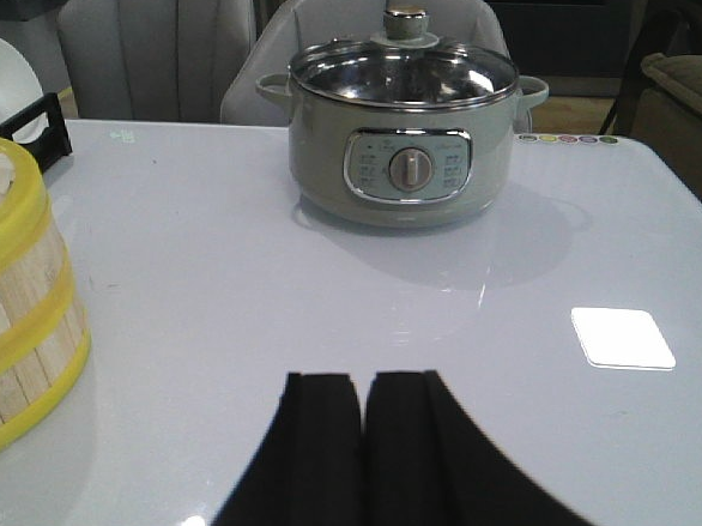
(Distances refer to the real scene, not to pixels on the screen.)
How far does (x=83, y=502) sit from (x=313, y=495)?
1.096 feet

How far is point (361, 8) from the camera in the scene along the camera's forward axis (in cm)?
95.6

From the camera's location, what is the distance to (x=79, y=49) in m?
1.369

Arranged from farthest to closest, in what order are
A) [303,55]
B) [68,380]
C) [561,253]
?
[303,55] → [561,253] → [68,380]

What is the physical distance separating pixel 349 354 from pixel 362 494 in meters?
0.376

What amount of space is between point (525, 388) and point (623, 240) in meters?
0.267

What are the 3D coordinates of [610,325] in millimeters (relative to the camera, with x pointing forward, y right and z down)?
(498, 218, 52)

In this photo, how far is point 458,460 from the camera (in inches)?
3.47

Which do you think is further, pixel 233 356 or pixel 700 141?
pixel 700 141

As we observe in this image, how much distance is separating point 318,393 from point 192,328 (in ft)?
1.310

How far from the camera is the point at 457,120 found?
538 mm

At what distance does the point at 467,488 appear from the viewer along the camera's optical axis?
0.082 metres

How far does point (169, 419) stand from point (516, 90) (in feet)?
1.443

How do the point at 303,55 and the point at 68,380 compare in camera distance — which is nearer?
the point at 68,380

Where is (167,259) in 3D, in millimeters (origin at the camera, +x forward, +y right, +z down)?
(572, -177, -4)

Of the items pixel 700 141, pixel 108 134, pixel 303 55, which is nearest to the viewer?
pixel 303 55

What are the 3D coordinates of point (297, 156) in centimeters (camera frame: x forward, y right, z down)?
(61.7, -5.6, -11.2)

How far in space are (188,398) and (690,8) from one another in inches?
74.63

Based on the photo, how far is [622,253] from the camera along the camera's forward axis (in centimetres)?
59.3

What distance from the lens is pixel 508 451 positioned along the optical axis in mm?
385

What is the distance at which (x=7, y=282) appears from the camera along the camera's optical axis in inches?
14.17

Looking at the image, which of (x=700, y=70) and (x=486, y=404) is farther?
(x=700, y=70)

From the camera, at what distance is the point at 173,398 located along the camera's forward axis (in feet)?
1.399
